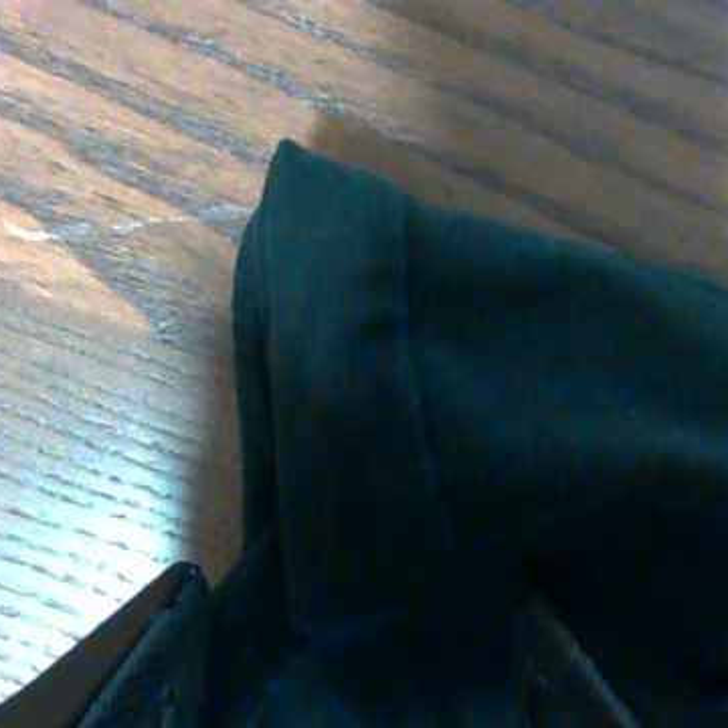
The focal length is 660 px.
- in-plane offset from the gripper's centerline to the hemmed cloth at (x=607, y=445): right 4 centimetres, up 1 centimetre
